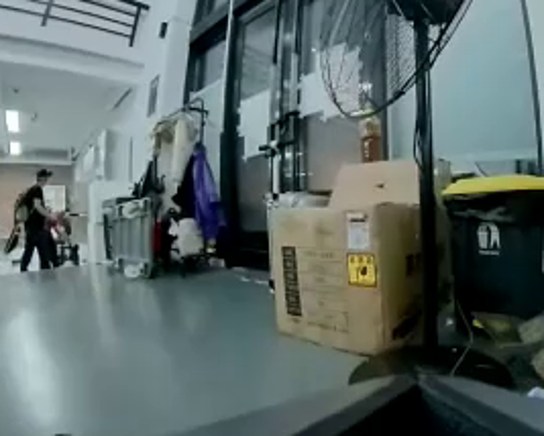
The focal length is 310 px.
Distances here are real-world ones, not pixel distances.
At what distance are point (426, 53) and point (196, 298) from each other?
6.070 ft

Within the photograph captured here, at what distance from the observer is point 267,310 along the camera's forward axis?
5.195 ft

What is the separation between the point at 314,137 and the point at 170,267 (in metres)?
1.88

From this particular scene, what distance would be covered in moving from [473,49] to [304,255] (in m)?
1.51

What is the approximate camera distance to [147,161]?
3.98 metres

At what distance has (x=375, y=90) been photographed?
1.81m

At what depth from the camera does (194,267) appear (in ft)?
10.64

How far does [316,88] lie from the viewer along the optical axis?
89.80 inches

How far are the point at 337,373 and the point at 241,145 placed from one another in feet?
8.26

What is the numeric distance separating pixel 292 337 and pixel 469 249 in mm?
744

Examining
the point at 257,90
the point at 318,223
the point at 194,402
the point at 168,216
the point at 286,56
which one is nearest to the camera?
the point at 194,402

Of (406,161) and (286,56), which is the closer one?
(406,161)

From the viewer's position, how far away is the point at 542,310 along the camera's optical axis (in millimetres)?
673

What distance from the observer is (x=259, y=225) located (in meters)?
2.85

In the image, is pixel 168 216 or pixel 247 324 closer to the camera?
pixel 247 324

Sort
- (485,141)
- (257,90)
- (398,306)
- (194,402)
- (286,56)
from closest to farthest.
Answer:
(194,402) < (398,306) < (485,141) < (286,56) < (257,90)

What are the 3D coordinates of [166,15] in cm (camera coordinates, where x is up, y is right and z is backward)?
(267.1, -163.0, -406.6)

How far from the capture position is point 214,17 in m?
3.48

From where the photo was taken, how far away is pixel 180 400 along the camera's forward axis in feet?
2.70

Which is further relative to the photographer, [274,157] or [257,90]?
[257,90]

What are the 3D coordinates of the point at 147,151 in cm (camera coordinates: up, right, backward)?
(78.2, -153.6, -397.5)

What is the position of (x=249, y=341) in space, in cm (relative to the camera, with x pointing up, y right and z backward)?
(-46.9, -10.5, -120.7)

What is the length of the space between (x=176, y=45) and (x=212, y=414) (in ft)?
13.98
